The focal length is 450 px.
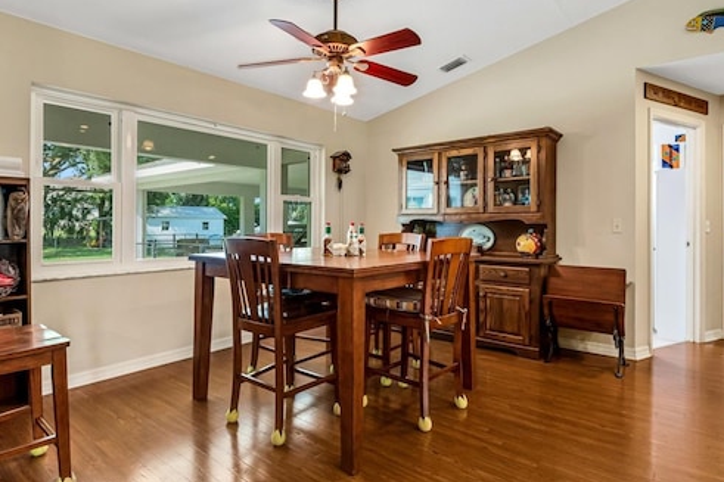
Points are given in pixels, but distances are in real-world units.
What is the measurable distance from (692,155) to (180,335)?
195 inches

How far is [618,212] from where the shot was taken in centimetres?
378

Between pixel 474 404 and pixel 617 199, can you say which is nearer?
pixel 474 404

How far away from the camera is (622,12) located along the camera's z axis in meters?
3.66

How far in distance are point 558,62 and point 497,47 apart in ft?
1.86

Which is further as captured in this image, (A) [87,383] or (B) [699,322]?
(B) [699,322]

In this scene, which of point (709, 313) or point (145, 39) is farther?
point (709, 313)

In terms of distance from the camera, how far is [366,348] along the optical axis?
272 centimetres

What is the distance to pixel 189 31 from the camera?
3.16m

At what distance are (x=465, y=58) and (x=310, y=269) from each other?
3.01 metres

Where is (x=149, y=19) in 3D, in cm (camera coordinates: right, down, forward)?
(-145, -151, 296)

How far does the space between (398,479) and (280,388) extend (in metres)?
0.71

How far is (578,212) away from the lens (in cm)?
399

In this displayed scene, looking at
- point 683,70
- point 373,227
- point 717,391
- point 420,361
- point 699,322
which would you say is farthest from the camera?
point 373,227

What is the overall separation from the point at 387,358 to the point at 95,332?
2087 mm

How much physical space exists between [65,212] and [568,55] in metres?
4.34

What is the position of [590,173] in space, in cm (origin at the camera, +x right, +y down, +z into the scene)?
(203, -61, 391)

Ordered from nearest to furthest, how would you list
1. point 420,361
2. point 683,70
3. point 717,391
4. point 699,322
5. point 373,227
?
point 420,361
point 717,391
point 683,70
point 699,322
point 373,227

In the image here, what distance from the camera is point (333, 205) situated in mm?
5119

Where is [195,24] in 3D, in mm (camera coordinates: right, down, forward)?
(-1183, -1544, 3083)

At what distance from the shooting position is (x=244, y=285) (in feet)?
8.24

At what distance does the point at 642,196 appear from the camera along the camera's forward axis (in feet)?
12.2

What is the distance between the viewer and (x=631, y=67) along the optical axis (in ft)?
11.9
